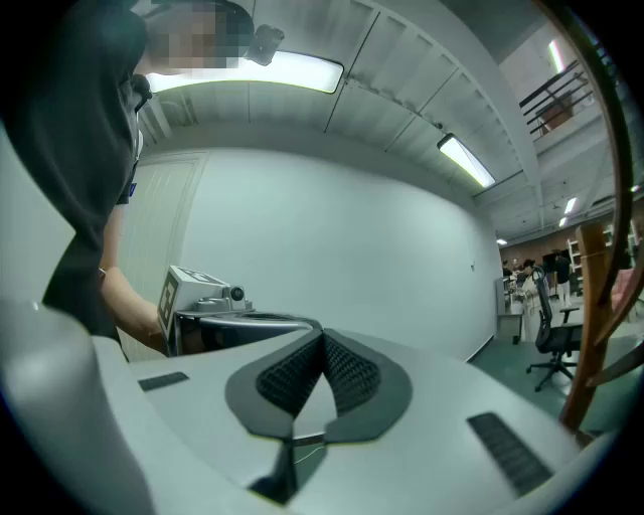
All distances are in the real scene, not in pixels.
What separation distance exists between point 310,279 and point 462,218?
2.318m

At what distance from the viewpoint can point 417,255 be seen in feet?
4.060

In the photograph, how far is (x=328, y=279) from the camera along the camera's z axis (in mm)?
962

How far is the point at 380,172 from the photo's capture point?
1333mm

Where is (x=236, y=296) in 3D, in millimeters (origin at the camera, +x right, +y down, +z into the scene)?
(-102, 48, 161)

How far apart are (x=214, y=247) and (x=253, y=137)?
979mm

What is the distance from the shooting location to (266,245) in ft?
2.927

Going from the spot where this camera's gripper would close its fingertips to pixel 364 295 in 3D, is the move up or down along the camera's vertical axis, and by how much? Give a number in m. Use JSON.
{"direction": "down", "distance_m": 0.223}

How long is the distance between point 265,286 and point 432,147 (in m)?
2.158

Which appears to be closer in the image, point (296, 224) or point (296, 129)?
point (296, 224)

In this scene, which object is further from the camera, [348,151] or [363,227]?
[348,151]

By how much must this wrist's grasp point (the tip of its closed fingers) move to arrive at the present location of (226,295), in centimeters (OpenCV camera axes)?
(-10.5, -0.7, 4.9)

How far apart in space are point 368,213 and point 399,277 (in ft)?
1.862

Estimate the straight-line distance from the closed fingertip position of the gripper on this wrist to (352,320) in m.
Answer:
0.942

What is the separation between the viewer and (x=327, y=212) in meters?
1.060

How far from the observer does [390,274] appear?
3.645 ft

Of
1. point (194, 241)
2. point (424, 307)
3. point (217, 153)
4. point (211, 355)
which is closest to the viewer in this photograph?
point (211, 355)

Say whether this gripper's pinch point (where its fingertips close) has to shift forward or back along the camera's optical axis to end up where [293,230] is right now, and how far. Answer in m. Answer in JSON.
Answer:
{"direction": "forward", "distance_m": 0.854}

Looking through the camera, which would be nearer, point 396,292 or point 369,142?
point 396,292

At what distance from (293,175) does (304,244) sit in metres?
0.548

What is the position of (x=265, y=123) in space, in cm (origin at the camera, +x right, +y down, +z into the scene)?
(-53.9, -122.1, 108.2)

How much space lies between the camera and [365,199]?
1.193 m

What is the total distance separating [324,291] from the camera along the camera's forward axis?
3.077ft

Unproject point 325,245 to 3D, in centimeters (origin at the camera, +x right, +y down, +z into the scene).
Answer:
(1.3, -6.3, 100.2)

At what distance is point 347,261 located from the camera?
3.371 ft

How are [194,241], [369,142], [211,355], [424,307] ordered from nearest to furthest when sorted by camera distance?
1. [211,355]
2. [194,241]
3. [424,307]
4. [369,142]

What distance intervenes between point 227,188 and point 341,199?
32.57 inches
